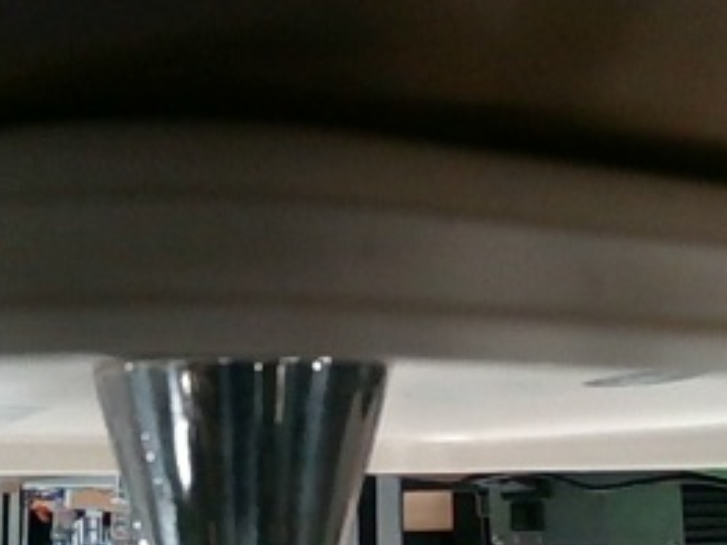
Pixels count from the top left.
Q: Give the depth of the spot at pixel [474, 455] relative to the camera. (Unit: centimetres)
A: Estimated at 38 cm.
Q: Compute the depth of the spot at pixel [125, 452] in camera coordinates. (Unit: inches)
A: Its depth is about 5 in.
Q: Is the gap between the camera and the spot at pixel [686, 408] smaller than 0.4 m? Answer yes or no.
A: Yes
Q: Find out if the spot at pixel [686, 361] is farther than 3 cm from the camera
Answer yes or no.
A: Yes
